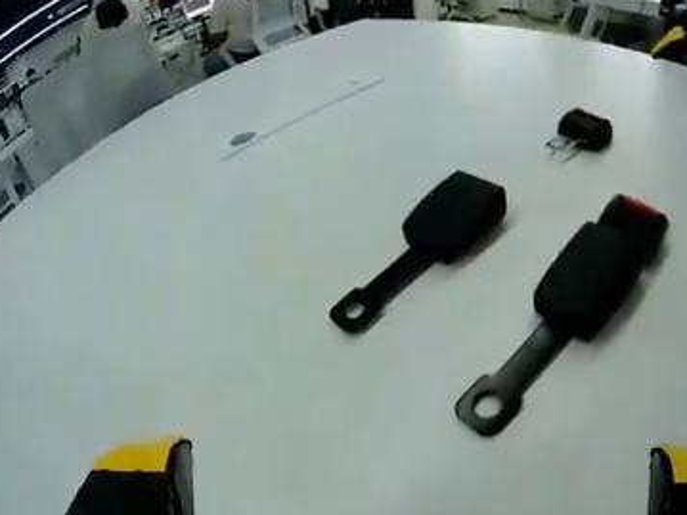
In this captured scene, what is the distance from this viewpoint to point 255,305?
0.300 m

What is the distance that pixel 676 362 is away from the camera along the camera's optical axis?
17.4 centimetres

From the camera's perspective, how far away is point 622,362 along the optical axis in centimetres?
18.9

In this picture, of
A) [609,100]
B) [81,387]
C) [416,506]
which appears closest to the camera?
[416,506]

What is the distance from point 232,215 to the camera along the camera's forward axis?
398 millimetres

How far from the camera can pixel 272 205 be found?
0.391 metres

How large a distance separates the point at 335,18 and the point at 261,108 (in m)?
2.257

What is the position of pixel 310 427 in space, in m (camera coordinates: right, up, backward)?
(-0.021, -0.097, -0.218)

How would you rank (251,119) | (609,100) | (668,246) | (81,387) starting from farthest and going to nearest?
(251,119) > (609,100) > (81,387) > (668,246)

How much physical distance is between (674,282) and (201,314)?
13.93 inches

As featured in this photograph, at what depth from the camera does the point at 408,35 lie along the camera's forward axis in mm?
807

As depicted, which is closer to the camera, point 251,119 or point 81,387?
point 81,387

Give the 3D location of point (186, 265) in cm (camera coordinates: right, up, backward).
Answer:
(-14.8, -0.7, -36.0)

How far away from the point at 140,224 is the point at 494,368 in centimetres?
41.4

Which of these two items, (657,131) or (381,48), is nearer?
(657,131)

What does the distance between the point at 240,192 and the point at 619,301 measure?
0.371 m

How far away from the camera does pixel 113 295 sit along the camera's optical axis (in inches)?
14.10

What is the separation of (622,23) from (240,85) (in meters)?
2.331

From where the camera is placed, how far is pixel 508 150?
14.49 inches

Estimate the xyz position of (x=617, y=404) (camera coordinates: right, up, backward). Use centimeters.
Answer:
(14.5, -8.3, -17.3)

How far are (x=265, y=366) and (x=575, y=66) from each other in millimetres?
622

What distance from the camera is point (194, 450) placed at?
0.223 metres

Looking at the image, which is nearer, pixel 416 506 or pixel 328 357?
pixel 416 506
